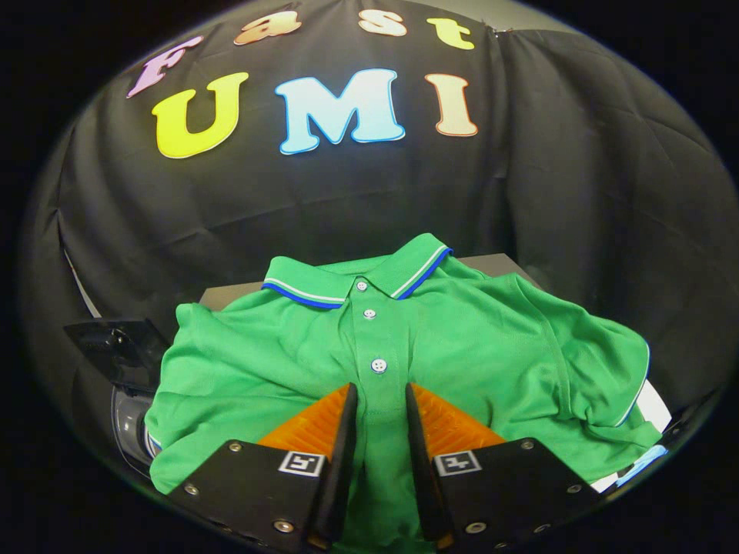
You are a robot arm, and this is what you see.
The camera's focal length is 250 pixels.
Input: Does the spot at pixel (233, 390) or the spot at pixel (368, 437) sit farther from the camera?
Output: The spot at pixel (233, 390).
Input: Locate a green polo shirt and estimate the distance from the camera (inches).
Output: (428, 346), 7 inches
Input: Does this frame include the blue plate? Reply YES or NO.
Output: NO.
